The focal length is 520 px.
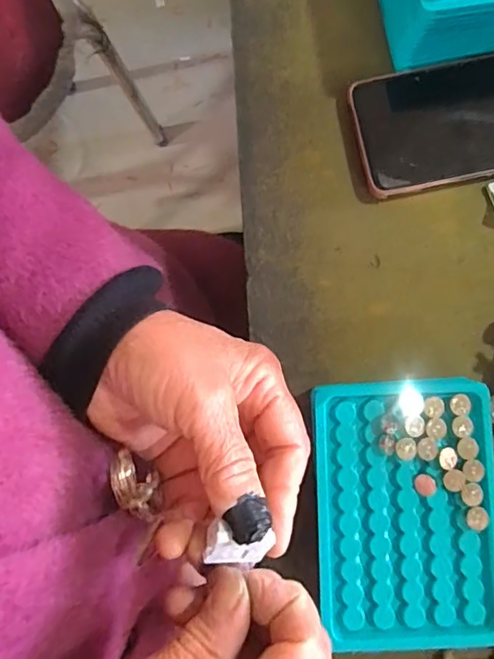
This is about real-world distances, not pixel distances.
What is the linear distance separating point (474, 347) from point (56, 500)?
23.5 centimetres

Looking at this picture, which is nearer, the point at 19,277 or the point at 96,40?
the point at 19,277

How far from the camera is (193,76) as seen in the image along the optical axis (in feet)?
3.43

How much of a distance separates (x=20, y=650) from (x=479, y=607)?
21.5 centimetres

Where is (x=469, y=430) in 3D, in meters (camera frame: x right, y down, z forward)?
(0.121, 0.053, 0.274)

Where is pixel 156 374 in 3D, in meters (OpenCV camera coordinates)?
(-0.038, 0.018, 0.233)

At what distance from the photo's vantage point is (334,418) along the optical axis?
28.8cm

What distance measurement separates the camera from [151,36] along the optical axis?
1097 mm

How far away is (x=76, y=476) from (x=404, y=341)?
0.624 ft

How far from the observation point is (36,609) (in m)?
0.24

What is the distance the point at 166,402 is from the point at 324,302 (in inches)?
4.95

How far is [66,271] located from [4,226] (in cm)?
3.5

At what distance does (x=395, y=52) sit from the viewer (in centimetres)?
29.0

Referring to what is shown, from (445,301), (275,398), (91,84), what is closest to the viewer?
(275,398)

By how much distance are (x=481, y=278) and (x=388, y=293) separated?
5.9cm

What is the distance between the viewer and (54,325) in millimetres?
248

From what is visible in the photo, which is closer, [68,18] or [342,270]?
[342,270]

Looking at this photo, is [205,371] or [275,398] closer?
[205,371]

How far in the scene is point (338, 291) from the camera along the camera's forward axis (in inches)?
12.44

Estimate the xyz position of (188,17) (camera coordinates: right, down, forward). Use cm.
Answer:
(-12.2, -66.3, 104.5)

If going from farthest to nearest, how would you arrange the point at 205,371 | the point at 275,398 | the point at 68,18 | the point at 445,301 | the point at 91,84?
the point at 91,84 > the point at 68,18 > the point at 445,301 > the point at 275,398 > the point at 205,371

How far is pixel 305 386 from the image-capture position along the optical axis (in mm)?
315

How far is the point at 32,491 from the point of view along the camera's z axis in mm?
234
